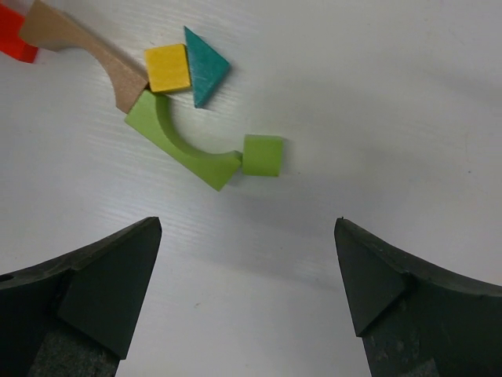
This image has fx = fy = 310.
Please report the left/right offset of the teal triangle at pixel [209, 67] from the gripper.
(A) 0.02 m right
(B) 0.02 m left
B
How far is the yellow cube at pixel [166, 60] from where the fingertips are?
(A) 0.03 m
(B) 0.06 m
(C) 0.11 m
C
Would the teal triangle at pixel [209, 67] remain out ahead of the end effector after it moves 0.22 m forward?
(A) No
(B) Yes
A
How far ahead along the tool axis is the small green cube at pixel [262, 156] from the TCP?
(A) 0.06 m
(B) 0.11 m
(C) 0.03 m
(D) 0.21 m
A
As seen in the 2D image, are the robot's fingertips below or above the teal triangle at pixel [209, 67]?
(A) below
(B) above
A
